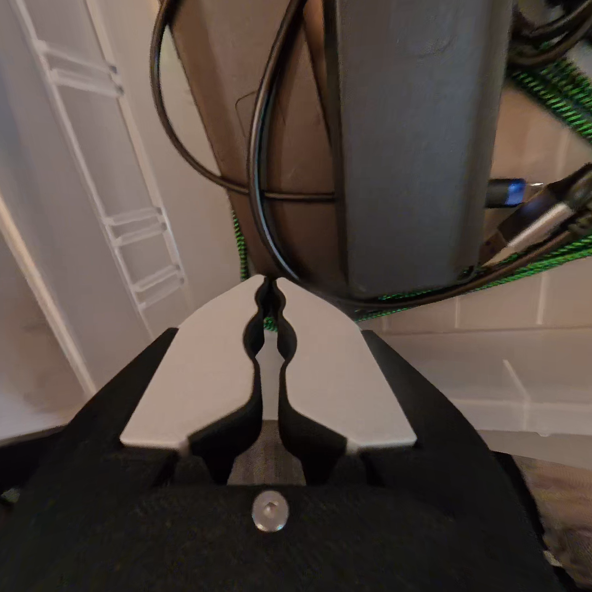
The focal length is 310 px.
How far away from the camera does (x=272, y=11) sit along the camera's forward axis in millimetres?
104

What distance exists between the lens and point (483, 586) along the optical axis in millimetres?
43

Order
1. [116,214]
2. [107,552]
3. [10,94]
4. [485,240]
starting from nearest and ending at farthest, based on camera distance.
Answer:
1. [107,552]
2. [10,94]
3. [116,214]
4. [485,240]

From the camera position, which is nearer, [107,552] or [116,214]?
[107,552]

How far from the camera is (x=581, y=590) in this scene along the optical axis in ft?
0.687

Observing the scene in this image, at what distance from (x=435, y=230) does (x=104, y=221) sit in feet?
0.356

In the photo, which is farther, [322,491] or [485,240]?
[485,240]

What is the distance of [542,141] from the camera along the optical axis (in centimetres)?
12.7

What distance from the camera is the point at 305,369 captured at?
0.266 ft

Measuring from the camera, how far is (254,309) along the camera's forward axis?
4.04 inches

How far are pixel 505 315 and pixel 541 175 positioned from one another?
6.3 centimetres

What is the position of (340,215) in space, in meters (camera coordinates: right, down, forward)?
(0.015, -0.028, 0.108)

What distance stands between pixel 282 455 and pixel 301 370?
474 mm

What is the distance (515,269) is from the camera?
0.132 meters

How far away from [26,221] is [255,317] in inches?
2.62

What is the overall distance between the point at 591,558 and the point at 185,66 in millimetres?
414

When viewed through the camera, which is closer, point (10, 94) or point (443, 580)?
point (443, 580)

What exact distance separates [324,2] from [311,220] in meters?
0.066

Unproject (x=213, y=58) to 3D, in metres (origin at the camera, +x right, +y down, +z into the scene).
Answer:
(-0.030, -0.086, 0.111)

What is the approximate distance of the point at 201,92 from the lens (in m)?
0.116

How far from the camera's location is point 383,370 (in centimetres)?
8.2

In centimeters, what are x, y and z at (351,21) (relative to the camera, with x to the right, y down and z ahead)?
(1.4, -7.0, 8.1)

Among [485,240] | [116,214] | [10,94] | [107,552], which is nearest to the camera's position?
[107,552]
